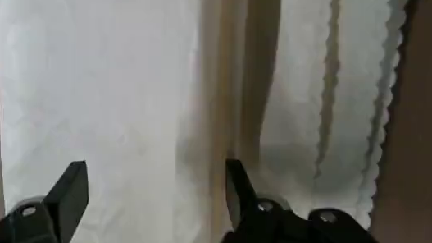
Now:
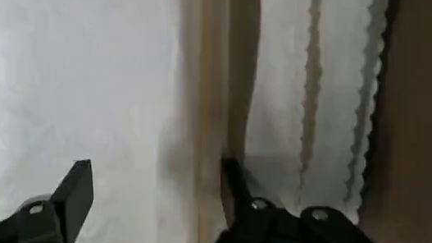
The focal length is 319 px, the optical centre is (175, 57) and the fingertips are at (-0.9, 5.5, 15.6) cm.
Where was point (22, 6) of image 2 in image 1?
[36, 0]
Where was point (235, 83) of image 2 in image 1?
[253, 76]
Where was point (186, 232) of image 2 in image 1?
[200, 223]
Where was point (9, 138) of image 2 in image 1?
[20, 131]
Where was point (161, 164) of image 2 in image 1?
[178, 156]
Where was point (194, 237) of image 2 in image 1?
[207, 228]
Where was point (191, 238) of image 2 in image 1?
[204, 229]
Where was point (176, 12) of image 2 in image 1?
[196, 7]
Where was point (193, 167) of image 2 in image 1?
[209, 160]
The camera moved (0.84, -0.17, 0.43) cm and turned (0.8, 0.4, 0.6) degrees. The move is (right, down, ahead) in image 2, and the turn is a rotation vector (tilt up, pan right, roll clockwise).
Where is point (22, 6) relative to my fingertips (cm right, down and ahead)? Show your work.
In image 1: (36, 0)
Lens distortion: small, but there's too little parallax to triangulate reliably
Depth ≈ 27.5 cm
Right of the camera = (x - centre x) × depth / focal length = (22 - 175) × 27.5 / 319 = -13.2 cm
Down from the camera = (y - centre y) × depth / focal length = (6 - 57) × 27.5 / 319 = -4.4 cm
From the fingertips = (right, down, depth) - fingertips = (-13.2, -4.4, 27.5) - (-0.9, 5.5, 15.6) = (-12.3, -9.9, 11.9) cm
Between the fingers? no
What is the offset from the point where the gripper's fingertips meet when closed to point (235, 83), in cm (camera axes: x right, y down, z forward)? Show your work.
In image 1: (253, 76)
Lens distortion: small
Corrected for the turn = (253, 76) rotated by (-0.8, -0.4, -0.6) degrees = (251, 80)
Parallax in x = 251 - 235 = 16 px
Pixels from centre = 251 - 175 = 76 px
Depth = (focal length × move right - pixels from centre × move ahead) / parallax = (319 × 0.84 - 76 × 0.43) / 16 = (267.96 - 32.68) / 16 = 235.28 / 16 = 14.7 cm
Right of the camera = (x - centre x) × depth / focal length = (235 - 175) × 14.7 / 319 = 2.8 cm
Down from the camera = (y - centre y) × depth / focal length = (83 - 57) × 14.7 / 319 = 1.2 cm
From the fingertips = (right, down, depth) - fingertips = (2.8, 1.2, 14.7) - (-0.9, 5.5, 15.6) = (3.7, -4.3, -0.9) cm
Between the fingers? no
